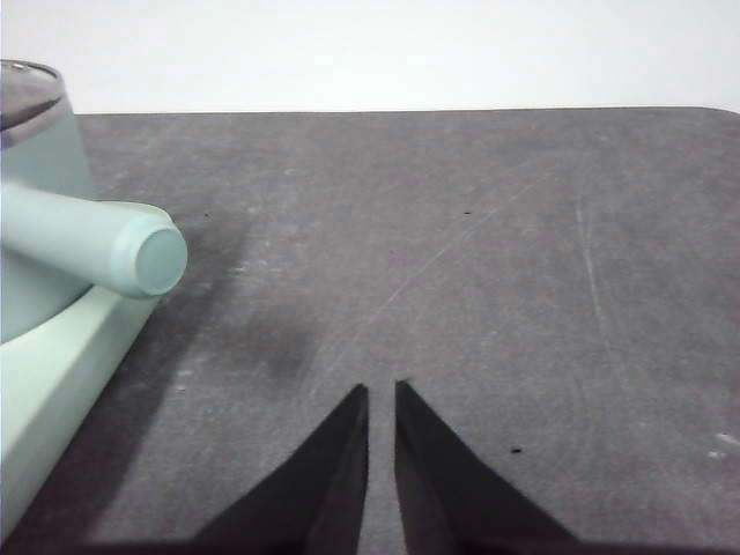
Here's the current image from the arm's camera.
Depth to the surface at (241,437), please.
0.255 metres
What distance separates the surface at (488,493) from the camera?
0.076 metres
the depth at the surface at (45,444)?
0.206 metres
